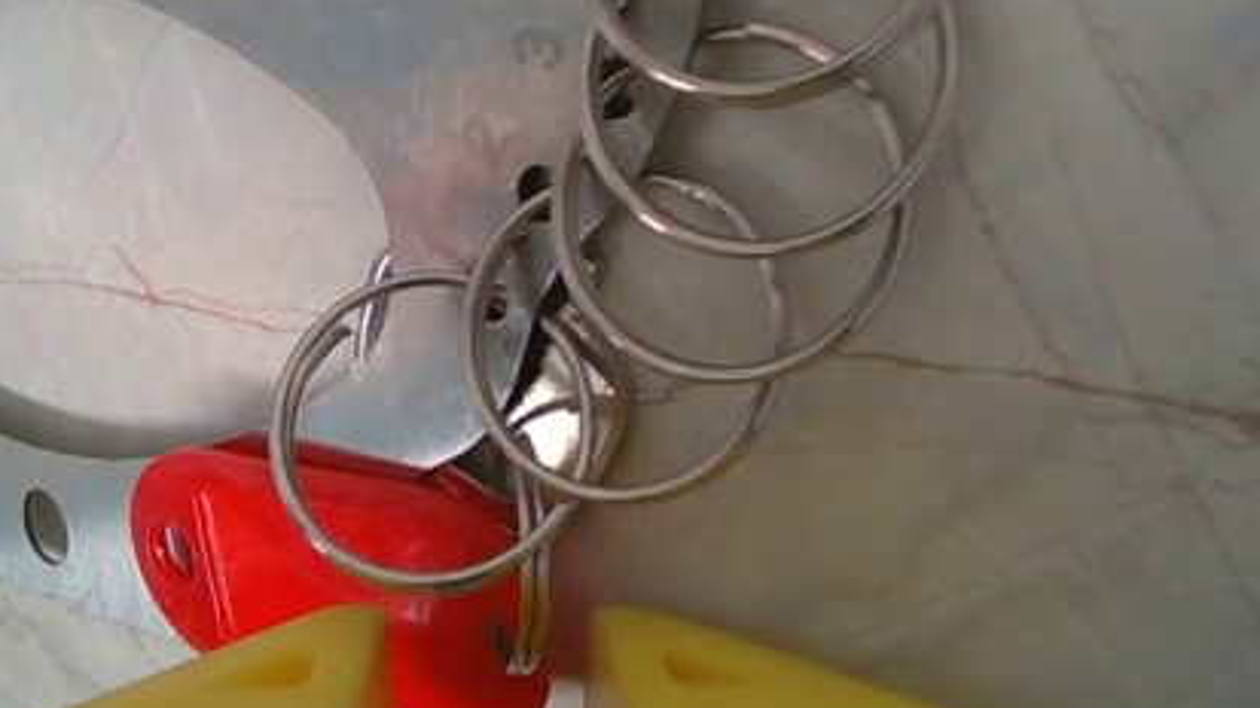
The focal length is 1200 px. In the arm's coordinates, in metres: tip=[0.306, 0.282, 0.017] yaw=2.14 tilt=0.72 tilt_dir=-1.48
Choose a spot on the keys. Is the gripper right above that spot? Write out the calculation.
Keys: pixel (315, 547)
Going straight down, the gripper lands at: (487, 666)
Offset right in the image ≈ -0.016 m
Offset up in the image ≈ 0.007 m
Image right, in the arm's axes = (cos(yaw), sin(yaw)) = (cos(2.14), sin(2.14)) = (-0.539, 0.842)
Image up, in the arm's axes = (-sin(yaw), cos(yaw)) = (-0.842, -0.539)
Move = offset right × image right + offset up × image up = -0.016 × (-0.539, 0.842) + 0.007 × (-0.842, -0.539) = (0.003, -0.017) m
Target = tip + move = (0.306, 0.282) + (0.003, -0.017) = (0.309, 0.265) m
Distance to move = √(0.003² + (-0.017)²) = 0.017 m
Lined up (within 0.02 m)? 0.017 < 0.02, so yes
